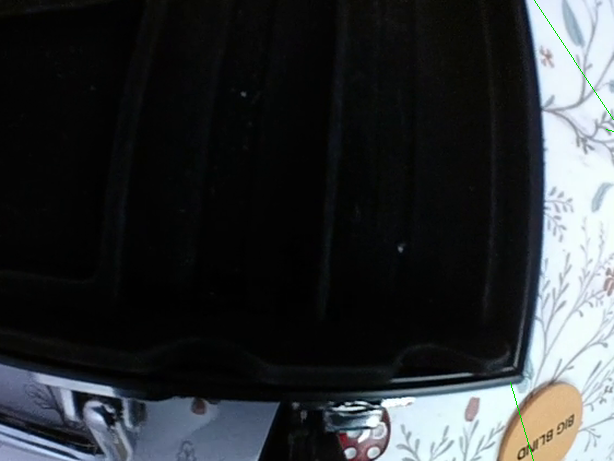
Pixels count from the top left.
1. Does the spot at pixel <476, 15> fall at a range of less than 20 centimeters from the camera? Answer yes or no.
Yes.
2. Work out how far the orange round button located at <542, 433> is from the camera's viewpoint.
I'd say 11.6 centimeters.
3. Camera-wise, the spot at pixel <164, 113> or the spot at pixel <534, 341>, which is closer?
Going with the spot at pixel <164, 113>.
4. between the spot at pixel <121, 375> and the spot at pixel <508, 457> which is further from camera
It's the spot at pixel <508, 457>.
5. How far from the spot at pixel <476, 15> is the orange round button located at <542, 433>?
Roughly 15.7 centimeters in a straight line.
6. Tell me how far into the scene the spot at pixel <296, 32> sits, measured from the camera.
Roughly 9.1 centimeters from the viewpoint.
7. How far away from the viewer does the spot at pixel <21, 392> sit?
8.3 centimeters from the camera.
